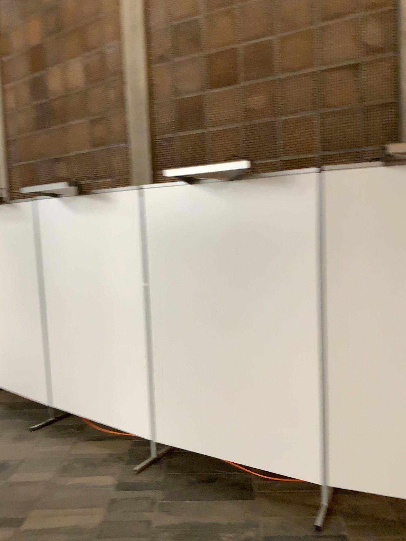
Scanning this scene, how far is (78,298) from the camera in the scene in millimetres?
3584

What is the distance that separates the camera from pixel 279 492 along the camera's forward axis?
2764mm

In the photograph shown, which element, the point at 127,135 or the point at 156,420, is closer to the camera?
the point at 156,420

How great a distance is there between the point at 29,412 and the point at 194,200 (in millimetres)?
2676

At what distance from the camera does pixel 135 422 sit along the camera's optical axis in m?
3.33

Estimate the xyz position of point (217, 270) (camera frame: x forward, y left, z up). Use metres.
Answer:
(2.83, -0.10, -0.04)

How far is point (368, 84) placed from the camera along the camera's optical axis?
2584mm

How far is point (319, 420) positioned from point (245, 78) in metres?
2.18

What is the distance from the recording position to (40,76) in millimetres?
4039

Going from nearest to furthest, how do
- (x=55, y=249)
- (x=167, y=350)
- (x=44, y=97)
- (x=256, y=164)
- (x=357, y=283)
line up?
1. (x=357, y=283)
2. (x=256, y=164)
3. (x=167, y=350)
4. (x=55, y=249)
5. (x=44, y=97)

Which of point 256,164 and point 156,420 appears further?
point 156,420

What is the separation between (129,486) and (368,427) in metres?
1.54

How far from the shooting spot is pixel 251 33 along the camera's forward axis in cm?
289

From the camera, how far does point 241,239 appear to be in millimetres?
2723

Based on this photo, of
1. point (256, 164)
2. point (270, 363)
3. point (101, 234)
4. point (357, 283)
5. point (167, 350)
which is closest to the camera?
point (357, 283)

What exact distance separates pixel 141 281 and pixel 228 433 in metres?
1.17

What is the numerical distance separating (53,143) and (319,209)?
2646mm

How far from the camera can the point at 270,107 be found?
2881mm

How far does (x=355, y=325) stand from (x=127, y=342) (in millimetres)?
1640

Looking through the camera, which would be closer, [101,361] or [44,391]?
[101,361]

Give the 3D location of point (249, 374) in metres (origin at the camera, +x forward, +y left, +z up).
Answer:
(2.79, -0.29, -0.68)

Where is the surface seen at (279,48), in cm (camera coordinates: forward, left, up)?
(281, -48, 135)

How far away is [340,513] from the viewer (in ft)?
8.40
